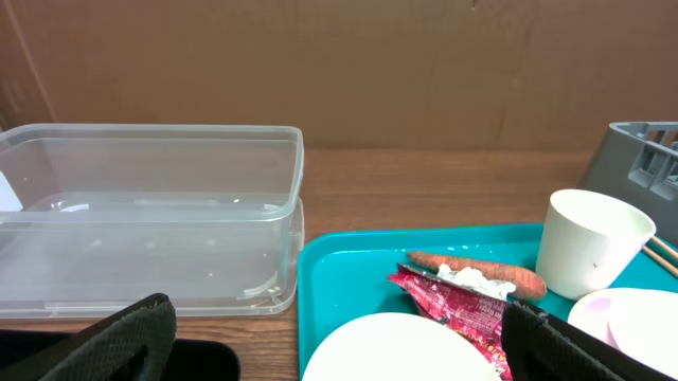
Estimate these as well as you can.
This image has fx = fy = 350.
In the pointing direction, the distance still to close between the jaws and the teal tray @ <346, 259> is 22.3 centimeters.
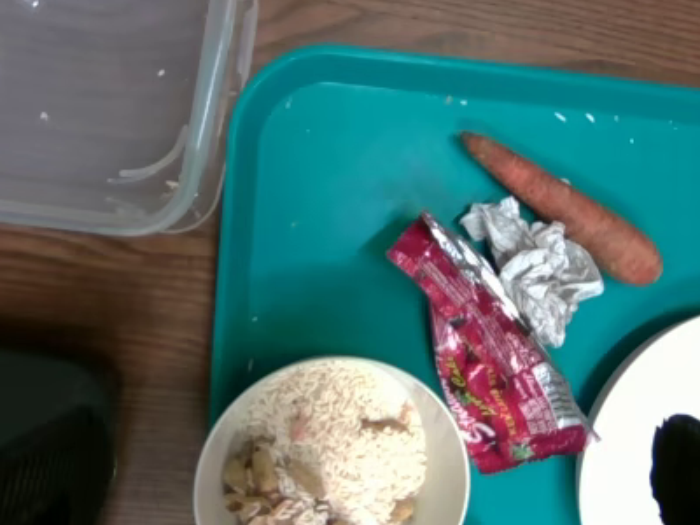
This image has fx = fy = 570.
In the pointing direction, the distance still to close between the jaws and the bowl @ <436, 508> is 11.4 centimeters.
